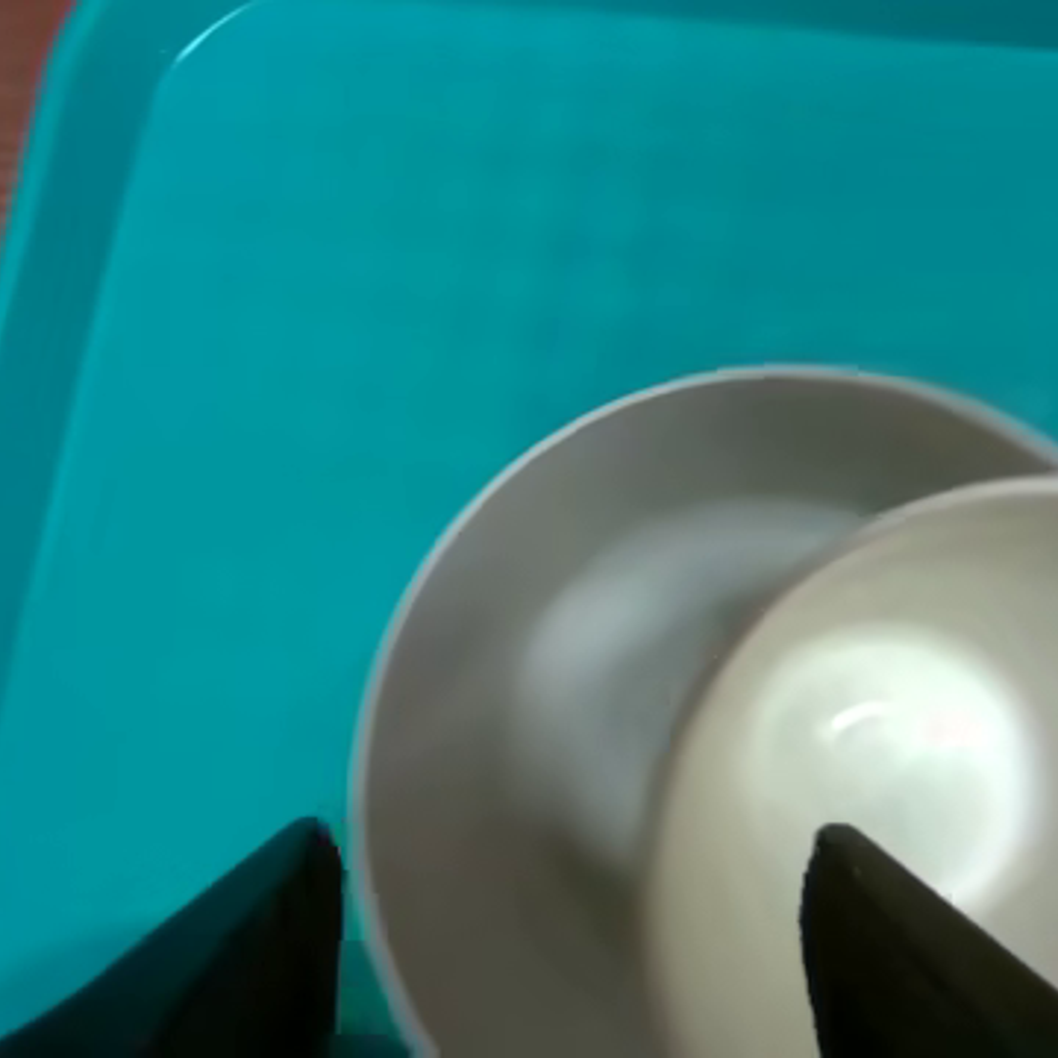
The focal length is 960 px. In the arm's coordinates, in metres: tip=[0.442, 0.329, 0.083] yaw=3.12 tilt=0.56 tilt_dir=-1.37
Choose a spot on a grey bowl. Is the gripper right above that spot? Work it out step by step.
Grey bowl: at (521, 677)
Going straight down, the gripper lands at: (628, 771)
Offset right in the image ≈ -0.018 m
Offset up in the image ≈ 0.017 m
Image right, in the arm's axes = (cos(yaw), sin(yaw)) = (cos(3.12), sin(3.12)) = (-1.000, 0.022)
Image up, in the arm's axes = (-sin(yaw), cos(yaw)) = (-0.022, -1.000)
Move = offset right × image right + offset up × image up = -0.018 × (-1.000, 0.022) + 0.017 × (-0.022, -1.000) = (0.018, -0.017) m
Target = tip + move = (0.442, 0.329) + (0.018, -0.017) = (0.460, 0.312) m
Length of the move = √(0.018² + (-0.017)²) = 0.025 m
Lined up (within 0.02 m)? 0.025 ≥ 0.02, so no
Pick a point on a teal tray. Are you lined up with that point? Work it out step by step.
Teal tray: at (227, 354)
Going straight down, the gripper lands at: (628, 771)
Offset right in the image ≈ -0.086 m
Offset up in the image ≈ 0.083 m
Image right, in the arm's axes = (cos(yaw), sin(yaw)) = (cos(3.12), sin(3.12)) = (-1.000, 0.022)
Image up, in the arm's axes = (-sin(yaw), cos(yaw)) = (-0.022, -1.000)
Move = offset right × image right + offset up × image up = -0.086 × (-1.000, 0.022) + 0.083 × (-0.022, -1.000) = (0.084, -0.085) m
Target = tip + move = (0.442, 0.329) + (0.084, -0.085) = (0.526, 0.244) m
Length of the move = √(0.084² + (-0.085)²) = 0.120 m
Lined up (within 0.02 m)? 0.120 ≥ 0.02, so no
